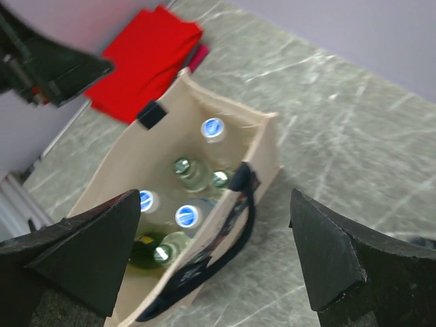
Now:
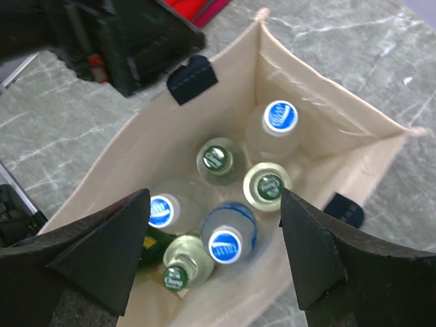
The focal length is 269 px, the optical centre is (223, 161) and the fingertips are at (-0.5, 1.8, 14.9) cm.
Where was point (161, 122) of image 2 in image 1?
[138, 142]
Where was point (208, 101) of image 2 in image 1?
[167, 127]
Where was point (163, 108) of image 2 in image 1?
[137, 132]
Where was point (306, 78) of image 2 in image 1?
[215, 101]
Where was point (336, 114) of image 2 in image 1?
[238, 118]
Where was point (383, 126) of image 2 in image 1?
[260, 118]
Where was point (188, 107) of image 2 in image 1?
[155, 131]
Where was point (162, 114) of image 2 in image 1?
[138, 136]
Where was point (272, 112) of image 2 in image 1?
[207, 126]
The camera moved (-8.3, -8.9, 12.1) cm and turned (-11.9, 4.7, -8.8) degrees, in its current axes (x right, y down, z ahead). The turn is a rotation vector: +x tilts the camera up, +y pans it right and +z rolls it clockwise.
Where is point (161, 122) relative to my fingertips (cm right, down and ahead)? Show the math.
Same point in image 1: (138, 142)
Lens distortion: small
Corrected for the turn = (138, 142) rotated by (11.9, -4.7, 8.8) degrees = (117, 67)
Shift in y = 67 - 122 = -55 px
Pixels from centre = 67 - 161 = -94 px
Depth = (focal length * move down - pixels from centre * move ahead) / shift = (269 * (-8.9) - (-94) * 12.1) / (-55) = (-2394.1 - (-1137.4)) / (-55) = -1256.7 / (-55) = 22.8 cm
Right of the camera = (x - centre x) * depth / focal length = (161 - 223) * 22.8 / 269 = -5.3 cm
Down from the camera = (y - centre y) * depth / focal length = (122 - 161) * 22.8 / 269 = -3.3 cm
From the fingertips = (right, down, depth) - fingertips = (-5.3, -3.3, 22.8) - (-0.5, 1.8, 14.9) = (-4.8, -5.1, 7.9) cm
Between the fingers? no
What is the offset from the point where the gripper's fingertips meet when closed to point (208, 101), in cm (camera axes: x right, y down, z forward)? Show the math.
Same point in image 1: (167, 127)
Lens distortion: small
Corrected for the turn = (167, 127) rotated by (11.9, -4.7, 8.8) degrees = (151, 56)
Shift in x = 151 - 208 = -57 px
Pixels from centre = 151 - 223 = -72 px
Depth = (focal length * move right - pixels from centre * move ahead) / shift = (269 * (-8.3) - (-72) * 12.1) / (-57) = (-2232.7 - (-871.2)) / (-57) = -1361.5 / (-57) = 23.9 cm
Right of the camera = (x - centre x) * depth / focal length = (208 - 223) * 23.9 / 269 = -1.3 cm
Down from the camera = (y - centre y) * depth / focal length = (101 - 161) * 23.9 / 269 = -5.3 cm
From the fingertips = (right, down, depth) - fingertips = (-1.3, -5.3, 23.9) - (-0.5, 1.8, 14.9) = (-0.8, -7.1, 9.0) cm
Between the fingers? no
